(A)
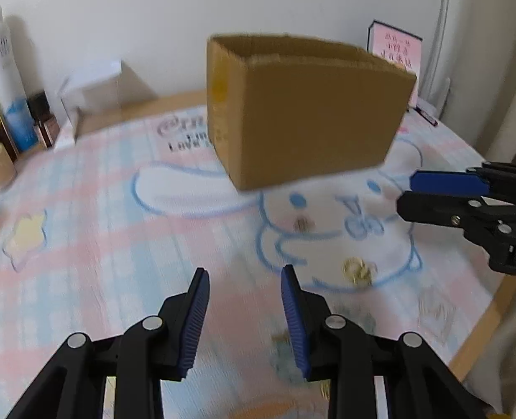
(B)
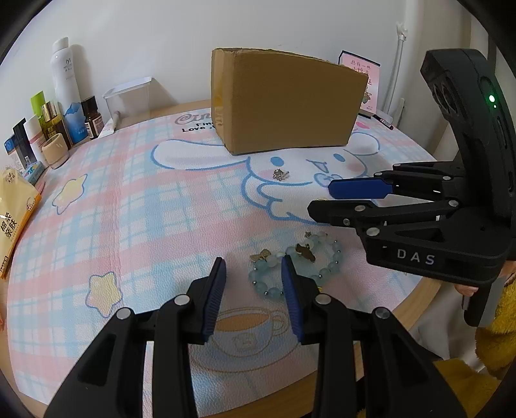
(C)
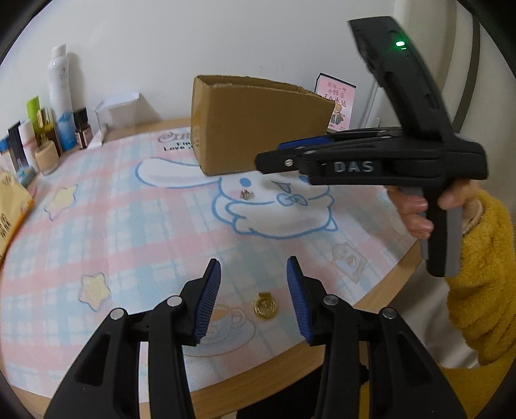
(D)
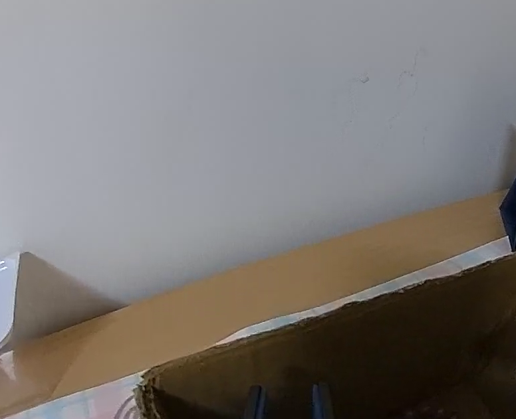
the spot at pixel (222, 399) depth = 0.142 m
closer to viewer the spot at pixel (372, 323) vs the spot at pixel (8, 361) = the spot at pixel (372, 323)
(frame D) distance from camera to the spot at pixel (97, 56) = 0.240 m
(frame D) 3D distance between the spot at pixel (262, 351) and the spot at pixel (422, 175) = 0.305 m
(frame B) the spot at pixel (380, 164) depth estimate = 0.245 m
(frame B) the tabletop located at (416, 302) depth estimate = 0.114 m
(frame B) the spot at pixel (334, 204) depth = 0.132 m
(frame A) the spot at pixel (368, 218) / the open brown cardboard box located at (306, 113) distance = 0.108 m
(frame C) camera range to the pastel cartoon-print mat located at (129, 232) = 0.165 m
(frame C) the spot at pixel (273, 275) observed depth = 0.164 m
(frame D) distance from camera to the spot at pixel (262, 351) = 0.136 m
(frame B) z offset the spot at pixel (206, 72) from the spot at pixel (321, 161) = 0.111 m
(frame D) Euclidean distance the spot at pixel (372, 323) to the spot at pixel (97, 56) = 0.228 m
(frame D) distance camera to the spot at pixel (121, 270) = 0.321 m
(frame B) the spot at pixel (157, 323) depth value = 0.060 m
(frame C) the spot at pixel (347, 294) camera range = 0.159 m
